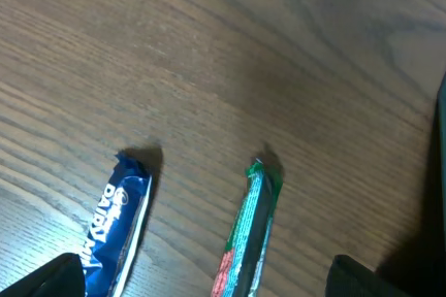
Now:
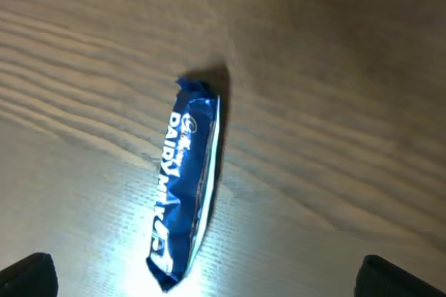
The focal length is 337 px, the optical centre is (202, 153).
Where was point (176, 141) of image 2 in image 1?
[107, 210]
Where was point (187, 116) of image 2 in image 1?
[121, 189]
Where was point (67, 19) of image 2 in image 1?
[22, 81]
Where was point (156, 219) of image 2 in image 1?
hidden
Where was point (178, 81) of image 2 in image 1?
[117, 156]
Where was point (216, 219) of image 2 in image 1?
[132, 283]
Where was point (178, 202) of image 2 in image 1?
[100, 266]
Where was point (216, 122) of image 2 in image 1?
[145, 197]
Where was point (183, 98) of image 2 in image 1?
[119, 172]
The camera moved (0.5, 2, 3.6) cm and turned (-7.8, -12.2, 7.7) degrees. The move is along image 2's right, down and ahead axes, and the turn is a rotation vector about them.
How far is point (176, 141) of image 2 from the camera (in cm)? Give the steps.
Match in image 1: (107, 210)
Lens distortion: small
Without the rotation = (107, 210) rotated by (7.8, 12.2, -7.7) degrees = (187, 169)
Shift in y = 169 - 141 = 28 px
Pixels from centre = 169 - 153 = 16 px
Depth = (focal length * move down - pixels from centre * move ahead) / shift = (337 * 2 - 16 * 3.6) / 28 = (674 - 57.6) / 28 = 616.4 / 28 = 22.0 cm
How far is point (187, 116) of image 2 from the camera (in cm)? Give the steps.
Match in image 1: (121, 189)
Lens distortion: small
Without the rotation = (121, 189) rotated by (7.8, 12.2, -7.7) degrees = (197, 148)
Shift in y = 148 - 116 = 32 px
Pixels from centre = 148 - 153 = -5 px
Depth = (focal length * move down - pixels from centre * move ahead) / shift = (337 * 2 - (-5) * 3.6) / 32 = (674 - (-18)) / 32 = 692 / 32 = 21.6 cm
